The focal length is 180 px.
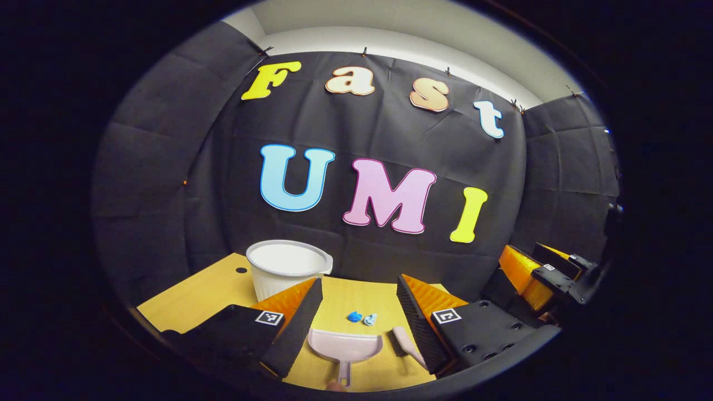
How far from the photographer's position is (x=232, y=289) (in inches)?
17.77

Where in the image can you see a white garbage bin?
(286, 267)

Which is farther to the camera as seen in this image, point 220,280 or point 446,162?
point 446,162

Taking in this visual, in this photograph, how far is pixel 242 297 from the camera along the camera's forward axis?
1.412 feet

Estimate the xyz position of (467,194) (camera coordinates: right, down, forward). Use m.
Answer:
(0.491, -0.046, 0.673)

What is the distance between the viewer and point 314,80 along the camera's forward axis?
0.640 metres

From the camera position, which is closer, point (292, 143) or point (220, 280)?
point (220, 280)

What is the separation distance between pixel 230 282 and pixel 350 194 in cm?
62.5

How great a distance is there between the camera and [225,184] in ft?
2.330

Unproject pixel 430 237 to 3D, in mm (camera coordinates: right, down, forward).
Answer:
(316, 163, 699)

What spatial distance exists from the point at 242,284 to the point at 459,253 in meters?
0.937

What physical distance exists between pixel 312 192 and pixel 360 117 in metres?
0.406

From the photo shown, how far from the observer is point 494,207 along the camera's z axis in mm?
673

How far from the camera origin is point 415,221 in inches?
26.99

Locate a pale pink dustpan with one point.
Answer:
(346, 346)

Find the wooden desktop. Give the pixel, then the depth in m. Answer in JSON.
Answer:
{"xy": [357, 298], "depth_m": 0.604}

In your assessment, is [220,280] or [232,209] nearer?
[220,280]

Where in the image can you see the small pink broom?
[407, 345]

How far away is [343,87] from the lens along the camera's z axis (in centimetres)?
64.8

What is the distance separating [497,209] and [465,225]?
222 millimetres

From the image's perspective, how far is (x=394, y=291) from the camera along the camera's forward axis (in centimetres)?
68.6
